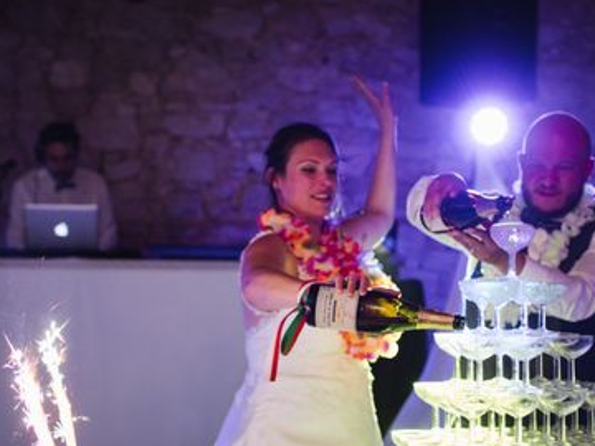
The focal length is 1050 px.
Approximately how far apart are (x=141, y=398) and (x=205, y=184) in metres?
2.65

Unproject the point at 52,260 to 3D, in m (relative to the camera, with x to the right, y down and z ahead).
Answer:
(-0.95, 0.14, 4.04)

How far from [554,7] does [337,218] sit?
4268 mm

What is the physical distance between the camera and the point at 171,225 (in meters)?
6.37

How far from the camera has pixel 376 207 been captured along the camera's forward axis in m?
2.98

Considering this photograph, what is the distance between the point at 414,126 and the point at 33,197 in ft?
7.69

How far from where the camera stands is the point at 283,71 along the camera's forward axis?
6.52 m

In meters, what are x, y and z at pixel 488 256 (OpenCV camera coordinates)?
(0.35, 0.06, 1.96)

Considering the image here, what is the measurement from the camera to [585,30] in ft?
22.2

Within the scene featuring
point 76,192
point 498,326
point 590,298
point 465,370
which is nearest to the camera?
point 498,326

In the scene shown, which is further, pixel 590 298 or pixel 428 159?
pixel 428 159

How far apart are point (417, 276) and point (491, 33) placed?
152cm

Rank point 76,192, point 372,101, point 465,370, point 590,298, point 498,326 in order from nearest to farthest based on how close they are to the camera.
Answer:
1. point 498,326
2. point 590,298
3. point 372,101
4. point 465,370
5. point 76,192

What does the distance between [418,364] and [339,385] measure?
173 centimetres

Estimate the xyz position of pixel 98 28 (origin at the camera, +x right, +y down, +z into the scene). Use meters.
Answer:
(-1.21, -1.17, 6.41)

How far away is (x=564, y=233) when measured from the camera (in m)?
2.70

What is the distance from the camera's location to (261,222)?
8.75ft

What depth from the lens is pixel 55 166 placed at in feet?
18.7

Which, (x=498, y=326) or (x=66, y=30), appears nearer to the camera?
(x=498, y=326)

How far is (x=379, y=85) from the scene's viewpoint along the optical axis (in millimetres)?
6538

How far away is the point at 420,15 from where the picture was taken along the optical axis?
21.7ft

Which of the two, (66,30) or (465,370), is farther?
(66,30)

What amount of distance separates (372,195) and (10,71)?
12.9 feet
